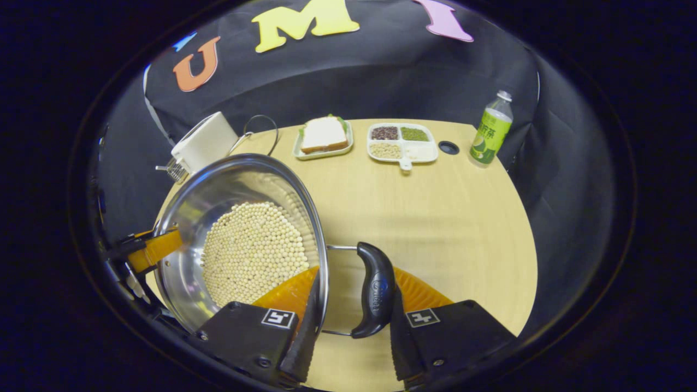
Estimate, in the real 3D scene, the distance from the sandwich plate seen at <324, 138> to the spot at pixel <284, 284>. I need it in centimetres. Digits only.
37.0
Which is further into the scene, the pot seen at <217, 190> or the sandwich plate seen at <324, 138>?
sandwich plate
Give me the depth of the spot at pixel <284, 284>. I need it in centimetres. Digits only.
10.0
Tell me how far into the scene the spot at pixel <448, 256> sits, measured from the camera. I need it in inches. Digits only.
8.9
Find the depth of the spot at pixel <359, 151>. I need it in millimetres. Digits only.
408
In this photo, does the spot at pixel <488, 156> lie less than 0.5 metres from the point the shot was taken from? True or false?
true
